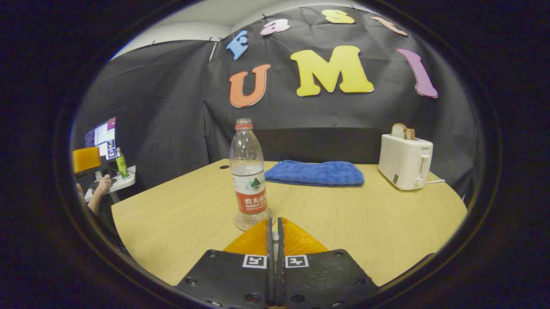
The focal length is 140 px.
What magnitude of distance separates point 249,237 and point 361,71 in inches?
28.29

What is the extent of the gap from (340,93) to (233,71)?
763 mm

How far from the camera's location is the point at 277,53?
0.602 m

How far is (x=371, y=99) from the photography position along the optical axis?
1.404 feet

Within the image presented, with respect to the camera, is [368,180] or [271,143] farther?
[271,143]

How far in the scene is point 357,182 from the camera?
372 millimetres

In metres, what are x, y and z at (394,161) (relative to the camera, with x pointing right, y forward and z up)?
(0.378, 0.323, -0.013)

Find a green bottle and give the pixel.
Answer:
[122, 163]

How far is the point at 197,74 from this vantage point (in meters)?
0.839

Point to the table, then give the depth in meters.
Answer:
(180, 227), 0.221 meters

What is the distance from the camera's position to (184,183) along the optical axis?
0.502 meters

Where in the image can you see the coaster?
(240, 223)

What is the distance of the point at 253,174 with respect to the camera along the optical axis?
22.8 centimetres

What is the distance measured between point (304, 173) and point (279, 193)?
0.445 ft

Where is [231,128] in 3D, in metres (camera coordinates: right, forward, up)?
(-0.294, 0.834, 0.211)

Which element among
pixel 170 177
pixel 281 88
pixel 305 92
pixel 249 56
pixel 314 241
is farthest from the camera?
pixel 170 177

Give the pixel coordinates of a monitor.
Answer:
(101, 137)

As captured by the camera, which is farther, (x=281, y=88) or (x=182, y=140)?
(x=182, y=140)

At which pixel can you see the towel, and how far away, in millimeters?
[316, 172], 474 millimeters

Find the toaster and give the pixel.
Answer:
(406, 161)

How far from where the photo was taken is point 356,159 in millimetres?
548

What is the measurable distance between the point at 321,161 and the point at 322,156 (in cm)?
2.5

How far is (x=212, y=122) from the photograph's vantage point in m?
0.920
